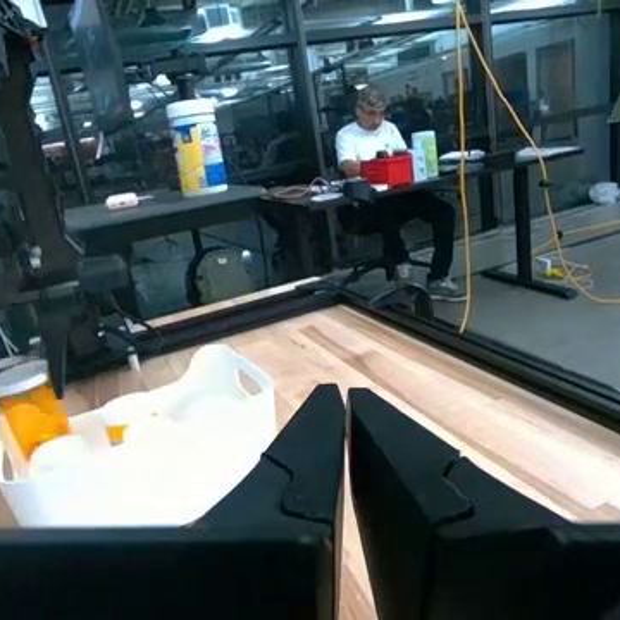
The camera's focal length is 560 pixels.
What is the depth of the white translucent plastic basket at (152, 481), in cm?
36.3
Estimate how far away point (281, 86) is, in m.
3.467
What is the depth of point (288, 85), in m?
3.476
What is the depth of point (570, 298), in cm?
290.8
